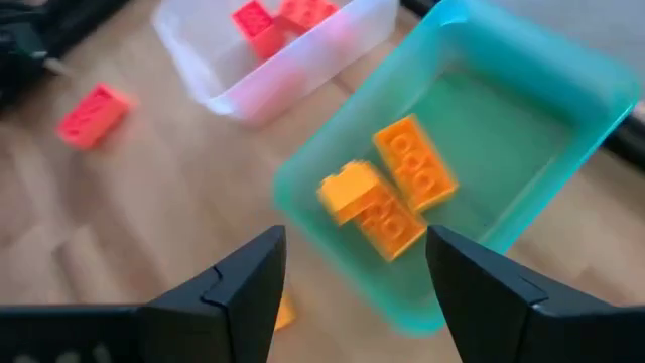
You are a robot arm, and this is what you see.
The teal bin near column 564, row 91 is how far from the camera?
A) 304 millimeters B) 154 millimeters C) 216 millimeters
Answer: C) 216 millimeters
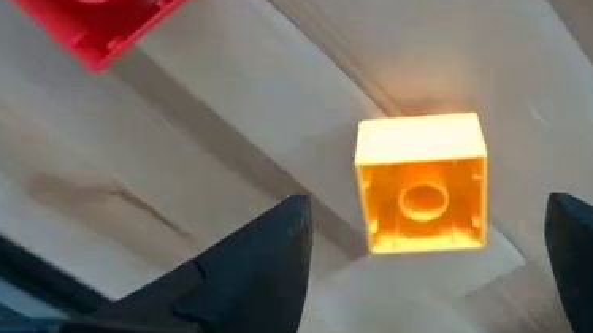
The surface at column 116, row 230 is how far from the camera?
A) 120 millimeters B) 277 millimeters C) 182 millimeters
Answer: C) 182 millimeters
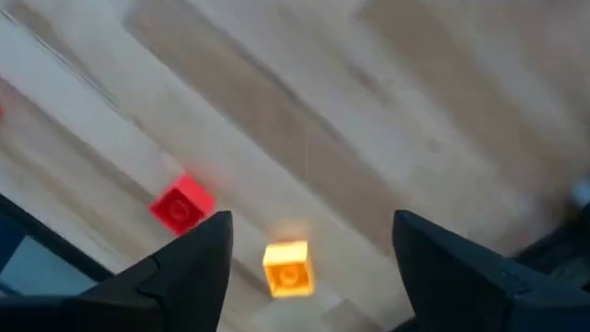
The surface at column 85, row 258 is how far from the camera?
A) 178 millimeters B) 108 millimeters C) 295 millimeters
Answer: C) 295 millimeters
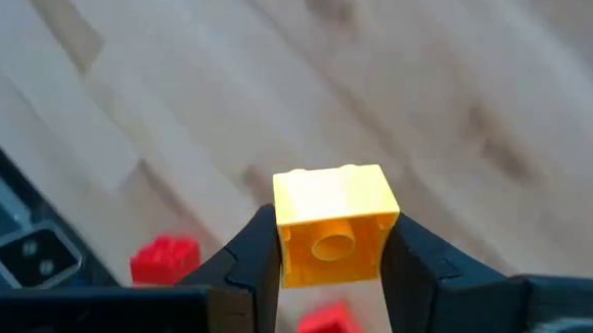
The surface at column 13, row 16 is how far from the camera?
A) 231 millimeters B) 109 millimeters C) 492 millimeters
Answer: A) 231 millimeters
